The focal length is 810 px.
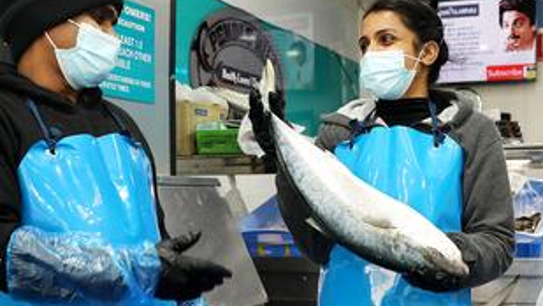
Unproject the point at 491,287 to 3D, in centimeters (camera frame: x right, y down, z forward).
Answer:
(80, 49, 288)

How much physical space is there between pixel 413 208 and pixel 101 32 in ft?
2.34

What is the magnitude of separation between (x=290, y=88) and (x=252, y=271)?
2996 millimetres

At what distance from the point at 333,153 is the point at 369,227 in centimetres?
39

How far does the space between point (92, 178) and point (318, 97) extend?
4912mm

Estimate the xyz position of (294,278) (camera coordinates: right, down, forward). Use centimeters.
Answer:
(10, 53, 337)

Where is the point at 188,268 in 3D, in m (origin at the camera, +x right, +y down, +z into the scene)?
(-0.13, 0.18, 1.30)

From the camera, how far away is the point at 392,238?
57.2 inches

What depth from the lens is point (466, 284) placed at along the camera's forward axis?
1570 millimetres

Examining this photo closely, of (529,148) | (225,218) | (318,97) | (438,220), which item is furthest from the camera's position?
(318,97)

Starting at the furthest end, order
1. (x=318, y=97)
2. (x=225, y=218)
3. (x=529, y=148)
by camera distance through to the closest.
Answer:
1. (x=318, y=97)
2. (x=529, y=148)
3. (x=225, y=218)

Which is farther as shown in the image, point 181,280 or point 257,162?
point 257,162

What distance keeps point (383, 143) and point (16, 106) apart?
0.75 meters

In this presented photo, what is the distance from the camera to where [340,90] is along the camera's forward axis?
6.79 metres

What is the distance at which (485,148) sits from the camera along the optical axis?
1.73m

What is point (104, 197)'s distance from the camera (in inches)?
55.5

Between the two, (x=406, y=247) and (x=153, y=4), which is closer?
(x=406, y=247)

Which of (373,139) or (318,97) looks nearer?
(373,139)

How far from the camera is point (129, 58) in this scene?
107 inches

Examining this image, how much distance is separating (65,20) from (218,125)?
2069 mm

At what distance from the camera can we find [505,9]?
6.85m

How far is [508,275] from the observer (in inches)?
114

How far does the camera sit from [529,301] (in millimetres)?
2859
